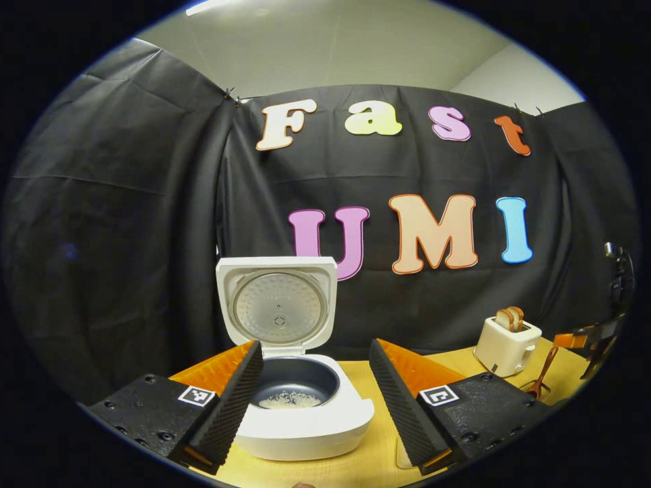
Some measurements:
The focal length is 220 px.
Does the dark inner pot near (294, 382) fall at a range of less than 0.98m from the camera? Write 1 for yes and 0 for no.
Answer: 1
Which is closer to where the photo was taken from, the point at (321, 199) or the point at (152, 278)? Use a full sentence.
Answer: In this photo, of the point at (321, 199) and the point at (152, 278), the one closer to the camera is the point at (152, 278).
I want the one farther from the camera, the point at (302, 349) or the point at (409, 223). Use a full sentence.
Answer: Comparing how far the point at (302, 349) and the point at (409, 223) are from the camera, the farther is the point at (409, 223).
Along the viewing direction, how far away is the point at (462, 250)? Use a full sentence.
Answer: Seen from the camera, the point at (462, 250) lies at a depth of 0.735m.
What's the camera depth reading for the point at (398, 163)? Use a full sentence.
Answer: Along the camera's viewing axis, the point at (398, 163) is 0.782m out.
